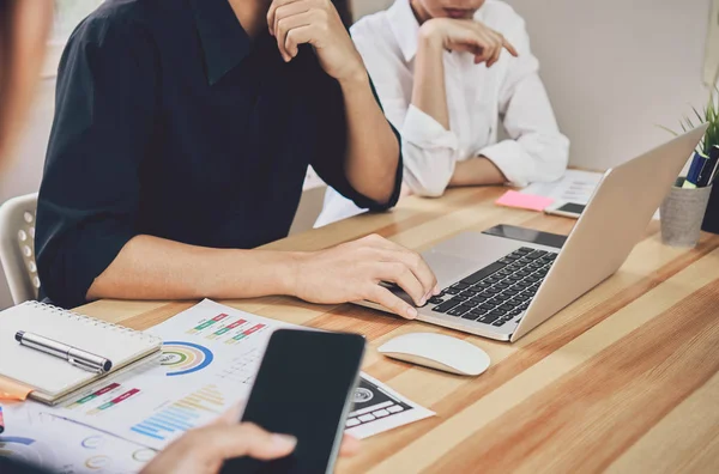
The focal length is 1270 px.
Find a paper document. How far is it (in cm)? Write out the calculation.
Pixel: (207, 382)
Edge pixels: (31, 403), (427, 411)
Apparent size = sqrt((427 - 31)^2 + (411 - 403)^2) = 396 px
Actual size ≈ 34.9 cm
Depth = focal length * actual size / apparent size = 1270 * 34.9 / 396 = 111.9 cm
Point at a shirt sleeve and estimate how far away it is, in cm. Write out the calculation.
Pixel: (94, 155)
Edge pixels: (67, 305), (118, 20)
Apparent size = sqrt((118 - 67)^2 + (305 - 20)^2) = 290 px
Actual size ≈ 30.7 cm
Depth = focal length * actual size / apparent size = 1270 * 30.7 / 290 = 134.4 cm
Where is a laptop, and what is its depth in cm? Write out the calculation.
Pixel: (545, 271)
Edge pixels: (433, 323), (706, 127)
Apparent size = sqrt((706 - 433)^2 + (323 - 127)^2) = 336 px
Actual size ≈ 34.7 cm
Depth = focal length * actual size / apparent size = 1270 * 34.7 / 336 = 131.2 cm
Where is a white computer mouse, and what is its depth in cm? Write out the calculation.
Pixel: (437, 353)
Edge pixels: (384, 344), (488, 362)
Apparent size = sqrt((488 - 384)^2 + (362 - 344)^2) = 106 px
Actual size ≈ 9.7 cm
Depth = focal length * actual size / apparent size = 1270 * 9.7 / 106 = 116.2 cm
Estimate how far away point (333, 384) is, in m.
0.948
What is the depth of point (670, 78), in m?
2.045
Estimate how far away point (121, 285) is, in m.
1.313
